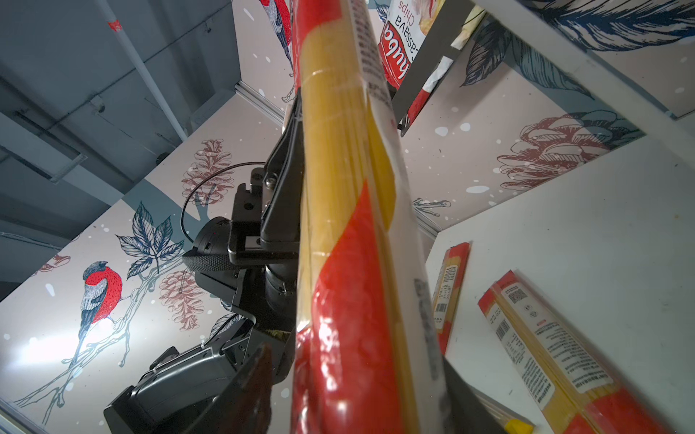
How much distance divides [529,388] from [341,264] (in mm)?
395

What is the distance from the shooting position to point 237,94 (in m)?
0.96

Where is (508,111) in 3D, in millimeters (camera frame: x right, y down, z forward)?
(351, -206, 528)

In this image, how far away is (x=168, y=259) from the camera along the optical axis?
73.9cm

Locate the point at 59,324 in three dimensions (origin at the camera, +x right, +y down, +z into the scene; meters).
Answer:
(-0.744, 0.270, 0.632)

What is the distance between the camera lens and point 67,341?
625 mm

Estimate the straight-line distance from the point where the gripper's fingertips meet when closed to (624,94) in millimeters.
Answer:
200

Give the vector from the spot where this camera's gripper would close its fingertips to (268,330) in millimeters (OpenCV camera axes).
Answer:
(-74, 56, 142)

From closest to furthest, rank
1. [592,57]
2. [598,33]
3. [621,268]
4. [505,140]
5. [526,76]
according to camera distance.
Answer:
1. [592,57]
2. [621,268]
3. [598,33]
4. [526,76]
5. [505,140]

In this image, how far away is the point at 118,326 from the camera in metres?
0.66

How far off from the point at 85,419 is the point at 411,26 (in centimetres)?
107.2

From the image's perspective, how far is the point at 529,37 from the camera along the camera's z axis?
0.460 feet

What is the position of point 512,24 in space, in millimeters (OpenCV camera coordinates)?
(95, -101, 140)

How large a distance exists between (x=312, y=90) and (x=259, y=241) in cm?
11.0

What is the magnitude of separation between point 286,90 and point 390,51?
1.657 ft

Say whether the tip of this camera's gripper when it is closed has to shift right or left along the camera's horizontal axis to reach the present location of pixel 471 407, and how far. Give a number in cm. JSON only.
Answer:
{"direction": "right", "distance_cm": 3.3}

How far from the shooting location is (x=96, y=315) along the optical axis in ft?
2.15

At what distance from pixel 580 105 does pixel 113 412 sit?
0.83 m

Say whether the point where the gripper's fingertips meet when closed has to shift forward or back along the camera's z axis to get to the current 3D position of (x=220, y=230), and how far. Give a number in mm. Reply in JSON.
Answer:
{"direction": "forward", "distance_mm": 144}

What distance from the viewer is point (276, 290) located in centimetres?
21.2

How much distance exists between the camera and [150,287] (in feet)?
2.31

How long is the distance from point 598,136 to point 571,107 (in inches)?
2.95

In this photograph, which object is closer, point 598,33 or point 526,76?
point 598,33

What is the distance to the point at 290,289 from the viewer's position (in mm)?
205

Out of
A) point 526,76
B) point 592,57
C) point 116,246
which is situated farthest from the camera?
point 116,246

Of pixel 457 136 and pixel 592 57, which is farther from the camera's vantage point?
pixel 457 136

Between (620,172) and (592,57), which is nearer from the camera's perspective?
(592,57)
